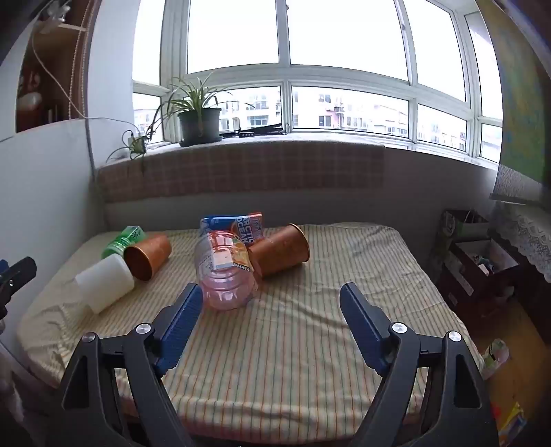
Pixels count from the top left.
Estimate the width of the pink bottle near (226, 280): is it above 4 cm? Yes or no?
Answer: Yes.
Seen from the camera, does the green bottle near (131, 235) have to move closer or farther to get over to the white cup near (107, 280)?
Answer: closer
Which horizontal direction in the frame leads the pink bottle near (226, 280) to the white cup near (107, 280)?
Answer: left
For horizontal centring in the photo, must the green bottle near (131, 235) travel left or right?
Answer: right
